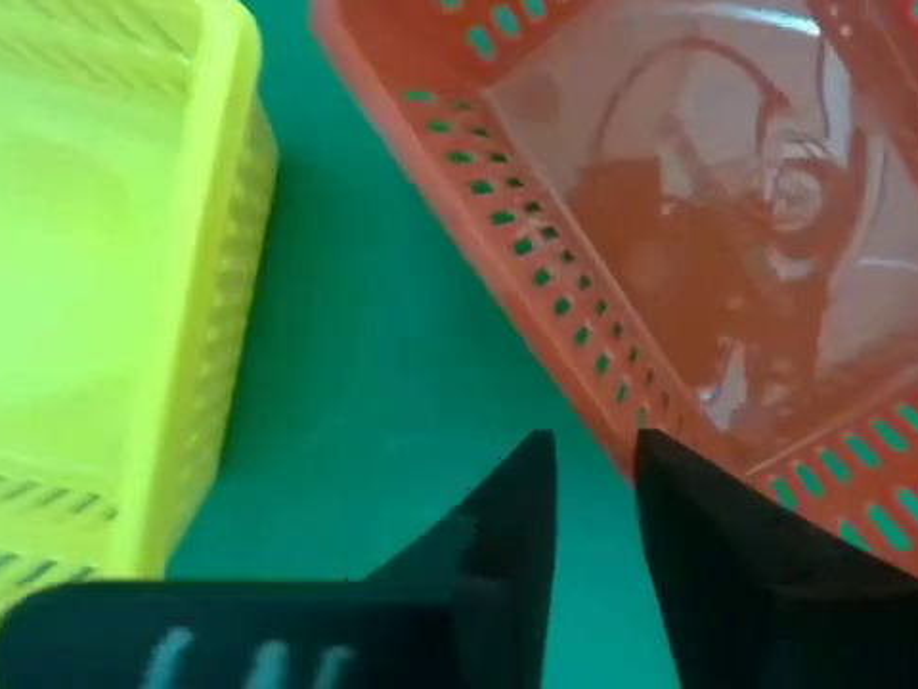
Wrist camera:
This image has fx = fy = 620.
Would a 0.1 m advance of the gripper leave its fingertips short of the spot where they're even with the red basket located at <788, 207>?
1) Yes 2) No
2) No

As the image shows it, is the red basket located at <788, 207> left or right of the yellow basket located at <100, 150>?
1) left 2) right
2) right

